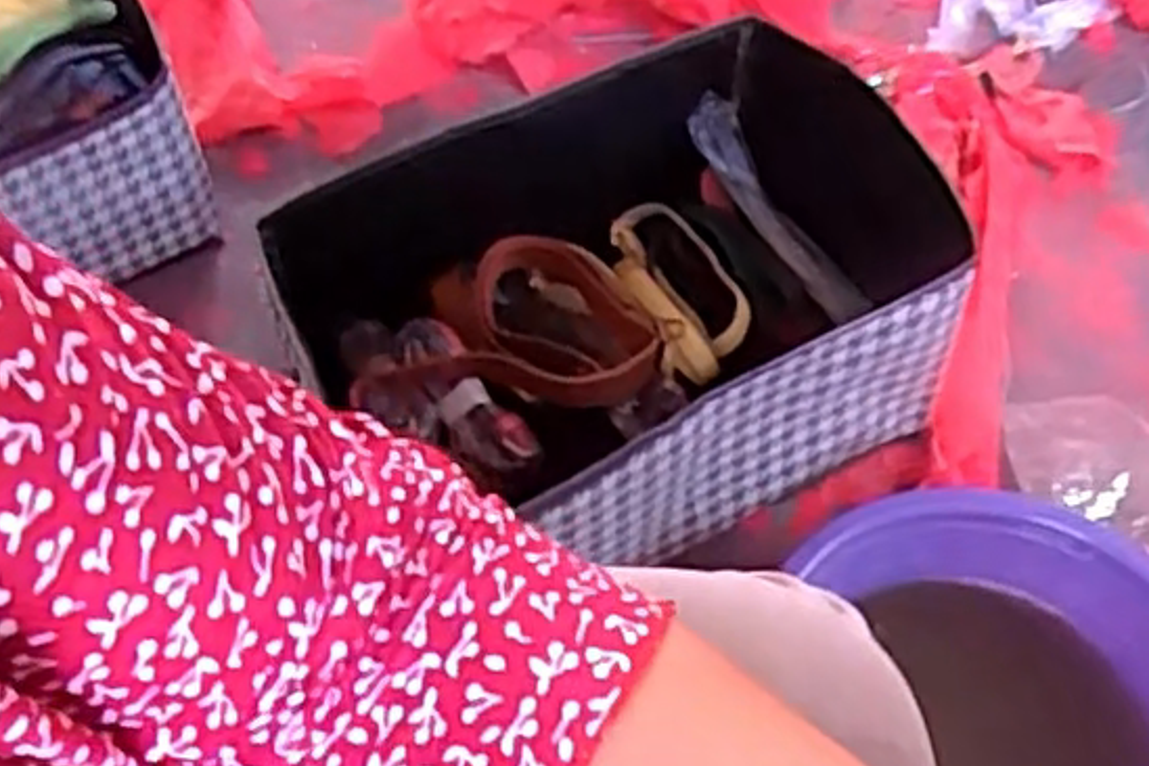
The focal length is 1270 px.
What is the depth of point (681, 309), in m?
0.95
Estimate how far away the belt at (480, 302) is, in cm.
93.2
